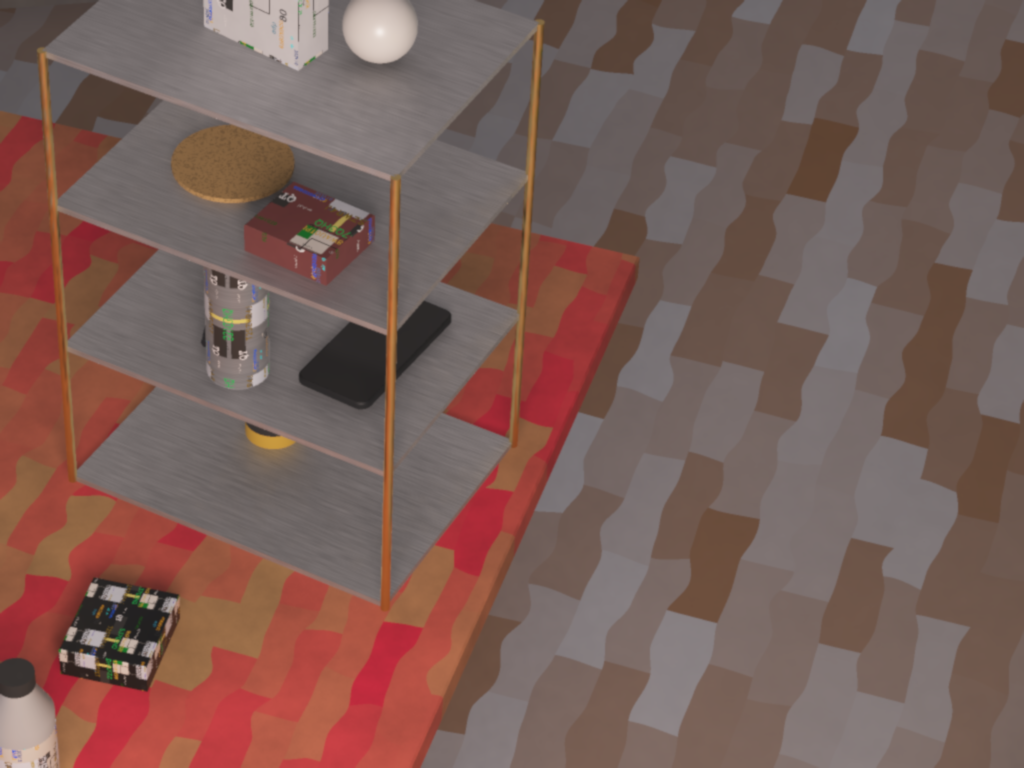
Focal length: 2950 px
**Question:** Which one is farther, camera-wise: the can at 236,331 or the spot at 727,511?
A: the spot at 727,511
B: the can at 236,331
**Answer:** A

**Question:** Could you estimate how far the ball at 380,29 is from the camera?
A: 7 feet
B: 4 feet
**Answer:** A

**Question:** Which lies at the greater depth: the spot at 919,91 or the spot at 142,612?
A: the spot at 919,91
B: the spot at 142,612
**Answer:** A

